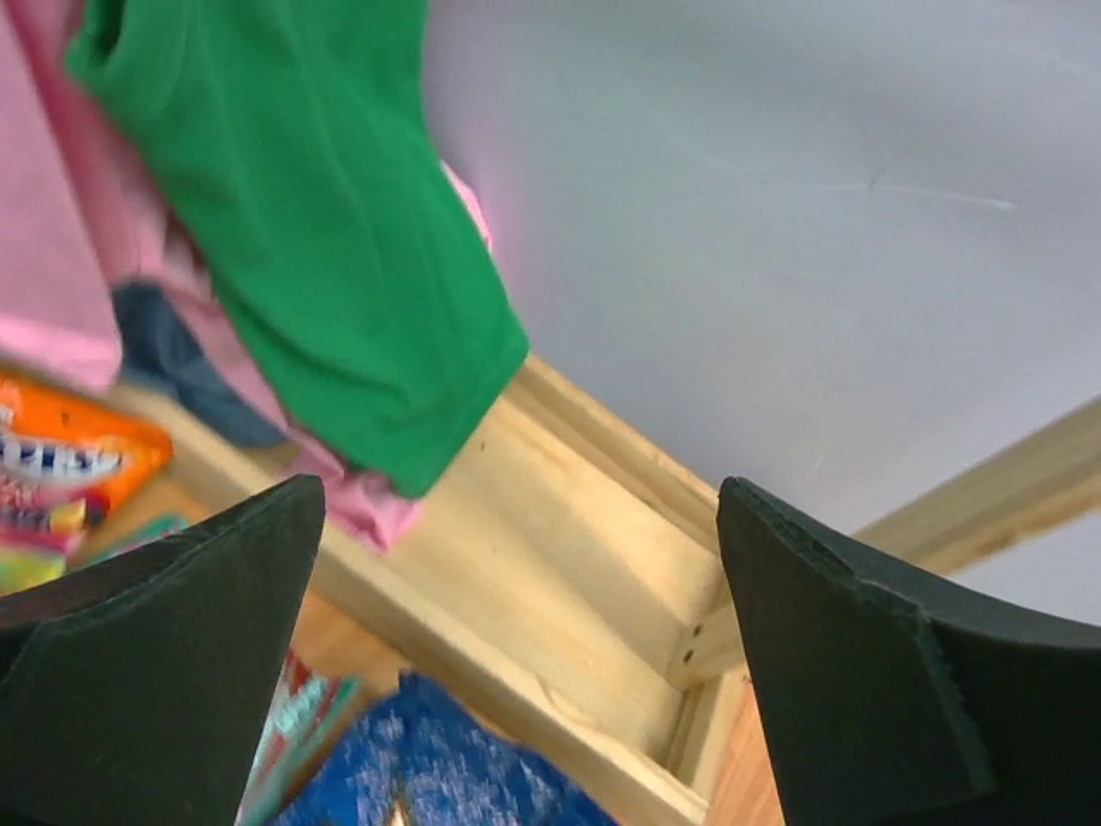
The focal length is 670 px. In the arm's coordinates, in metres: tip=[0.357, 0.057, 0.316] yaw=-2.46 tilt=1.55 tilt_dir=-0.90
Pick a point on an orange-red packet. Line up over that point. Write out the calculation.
Orange-red packet: at (78, 456)
Where the gripper would land: (322, 753)
Offset right in the image ≈ -0.162 m
Offset up in the image ≈ 0.133 m
Image right, in the arm's axes = (cos(yaw), sin(yaw)) = (cos(-2.46), sin(-2.46)) = (-0.777, -0.630)
Image up, in the arm's axes = (-sin(yaw), cos(yaw)) = (0.630, -0.777)
Move = offset right × image right + offset up × image up = -0.162 × (-0.777, -0.630) + 0.133 × (0.630, -0.777) = (0.210, -0.001) m
Target = tip + move = (0.357, 0.057) + (0.210, -0.001) = (0.567, 0.056) m
Length of the move = √(0.210² + (-0.001)²) = 0.210 m
Already lined up (within 0.02 m)? 0.210 ≥ 0.02, so no
